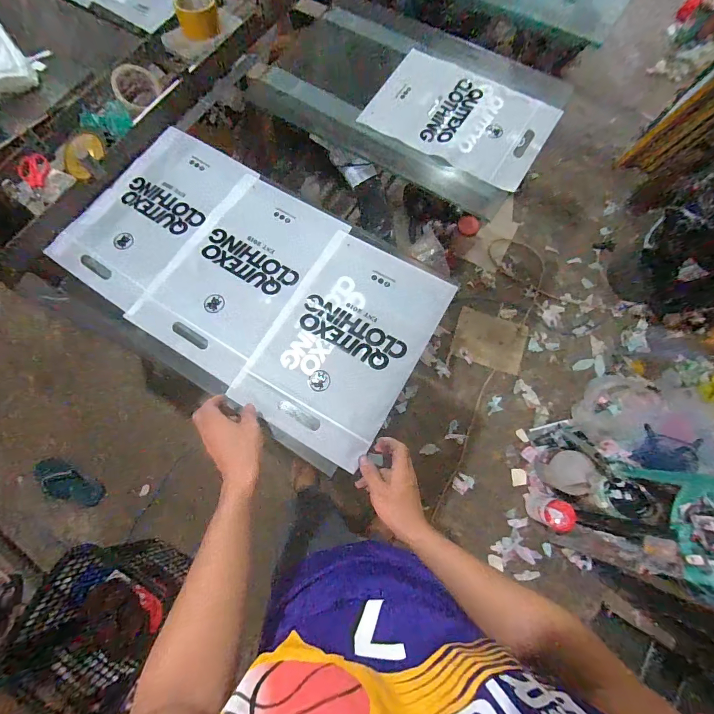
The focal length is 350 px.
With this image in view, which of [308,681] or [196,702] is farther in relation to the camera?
[196,702]

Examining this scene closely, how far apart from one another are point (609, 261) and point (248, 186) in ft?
5.24

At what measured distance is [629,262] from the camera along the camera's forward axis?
4.903ft

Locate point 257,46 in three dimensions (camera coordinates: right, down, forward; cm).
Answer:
(-23.0, -71.9, 80.9)

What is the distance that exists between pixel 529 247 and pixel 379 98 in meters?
1.15

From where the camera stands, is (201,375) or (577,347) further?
(577,347)

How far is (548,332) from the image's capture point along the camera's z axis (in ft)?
4.89

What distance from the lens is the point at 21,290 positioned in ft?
2.23

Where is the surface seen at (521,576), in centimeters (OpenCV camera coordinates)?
(57.9, 77.2, 123.2)

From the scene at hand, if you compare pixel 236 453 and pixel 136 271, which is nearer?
pixel 236 453

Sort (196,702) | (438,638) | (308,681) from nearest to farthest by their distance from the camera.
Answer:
(308,681) < (196,702) < (438,638)

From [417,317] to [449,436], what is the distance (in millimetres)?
930

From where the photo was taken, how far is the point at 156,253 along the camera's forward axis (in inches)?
26.02

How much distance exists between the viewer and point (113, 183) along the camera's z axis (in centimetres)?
70.6

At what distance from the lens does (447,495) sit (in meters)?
1.34

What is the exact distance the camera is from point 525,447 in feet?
4.45

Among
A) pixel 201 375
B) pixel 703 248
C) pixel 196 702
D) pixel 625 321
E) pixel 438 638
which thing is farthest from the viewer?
pixel 625 321

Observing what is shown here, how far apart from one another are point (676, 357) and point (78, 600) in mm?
2323

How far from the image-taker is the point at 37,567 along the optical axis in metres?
1.25

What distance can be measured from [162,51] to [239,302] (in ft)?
2.05

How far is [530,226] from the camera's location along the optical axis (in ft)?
5.32

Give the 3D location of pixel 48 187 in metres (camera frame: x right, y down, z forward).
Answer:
(-0.605, -0.332, 0.686)

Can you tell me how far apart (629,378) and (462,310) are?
704 mm
